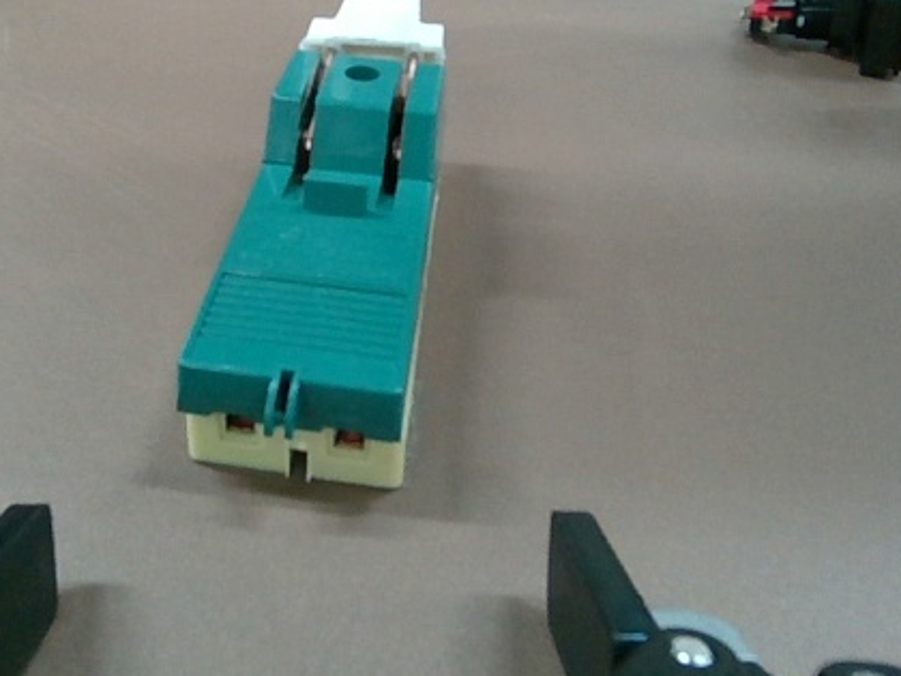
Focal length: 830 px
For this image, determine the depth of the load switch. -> 17.8 cm
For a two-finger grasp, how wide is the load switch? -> 4.3 cm
